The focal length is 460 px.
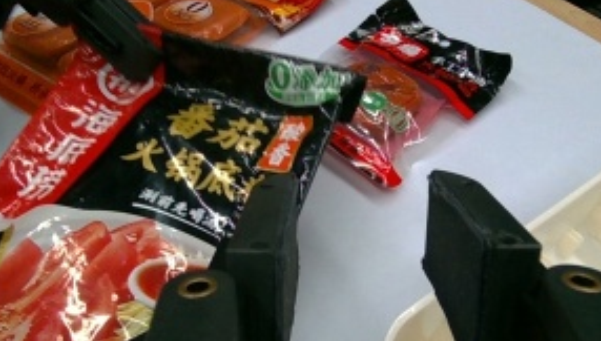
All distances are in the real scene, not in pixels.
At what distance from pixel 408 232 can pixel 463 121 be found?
0.10 metres

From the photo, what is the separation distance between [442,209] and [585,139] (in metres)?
0.26

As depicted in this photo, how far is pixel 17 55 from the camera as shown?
0.33m

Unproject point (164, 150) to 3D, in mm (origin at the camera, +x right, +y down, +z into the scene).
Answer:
(-62, -9, 213)

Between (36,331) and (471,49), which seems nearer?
(36,331)

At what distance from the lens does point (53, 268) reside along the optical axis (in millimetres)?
175

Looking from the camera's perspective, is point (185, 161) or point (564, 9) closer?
point (185, 161)

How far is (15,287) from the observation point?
0.568 ft

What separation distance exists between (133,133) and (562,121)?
0.898 feet

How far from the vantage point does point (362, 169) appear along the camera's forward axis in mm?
262

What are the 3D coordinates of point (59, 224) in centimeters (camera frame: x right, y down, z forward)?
(-9.6, 2.2, 18.8)

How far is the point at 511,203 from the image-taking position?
0.26m

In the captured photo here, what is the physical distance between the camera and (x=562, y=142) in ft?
0.96

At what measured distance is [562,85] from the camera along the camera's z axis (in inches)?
13.10

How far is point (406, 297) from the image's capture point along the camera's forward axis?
0.22 metres

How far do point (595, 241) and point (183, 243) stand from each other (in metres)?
0.21

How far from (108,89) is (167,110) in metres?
0.03

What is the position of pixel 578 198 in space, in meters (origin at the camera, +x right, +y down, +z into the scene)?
(0.123, 0.013, 0.195)

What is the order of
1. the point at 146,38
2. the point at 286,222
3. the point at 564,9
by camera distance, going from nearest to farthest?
the point at 286,222, the point at 146,38, the point at 564,9

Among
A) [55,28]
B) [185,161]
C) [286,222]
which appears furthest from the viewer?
[55,28]

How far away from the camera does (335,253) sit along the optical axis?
237 millimetres

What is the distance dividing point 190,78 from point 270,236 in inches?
6.99

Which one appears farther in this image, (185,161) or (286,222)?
(185,161)
